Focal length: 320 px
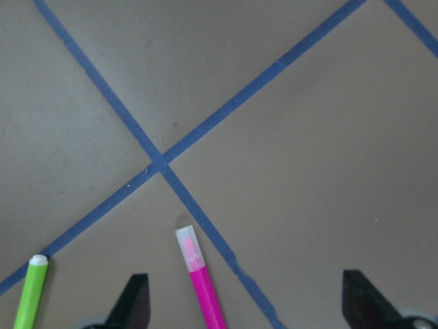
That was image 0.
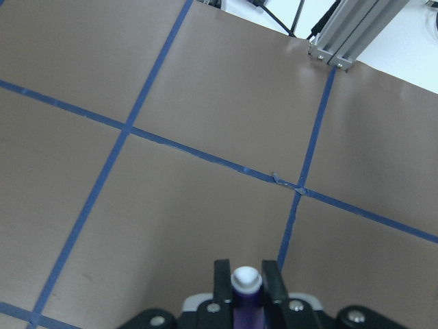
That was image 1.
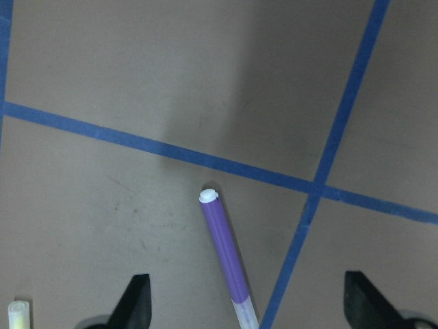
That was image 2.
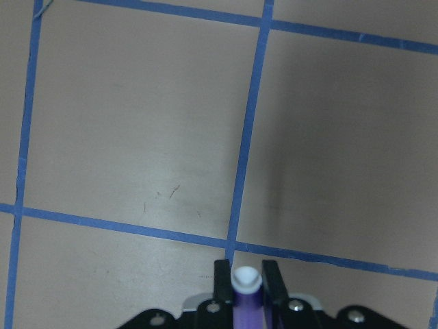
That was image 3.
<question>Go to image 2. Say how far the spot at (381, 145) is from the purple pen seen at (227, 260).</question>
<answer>149mm</answer>
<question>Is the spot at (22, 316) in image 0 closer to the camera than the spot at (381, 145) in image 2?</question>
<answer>No</answer>
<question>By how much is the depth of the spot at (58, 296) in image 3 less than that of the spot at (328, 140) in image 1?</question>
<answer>94mm</answer>
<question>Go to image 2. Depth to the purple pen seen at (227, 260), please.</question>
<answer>255mm</answer>
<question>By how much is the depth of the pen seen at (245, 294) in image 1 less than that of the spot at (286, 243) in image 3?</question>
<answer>228mm</answer>
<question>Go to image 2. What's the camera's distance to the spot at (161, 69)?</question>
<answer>220mm</answer>
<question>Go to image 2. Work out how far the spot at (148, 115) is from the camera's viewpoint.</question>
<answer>229mm</answer>
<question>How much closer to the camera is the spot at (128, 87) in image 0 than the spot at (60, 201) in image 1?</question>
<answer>88mm</answer>
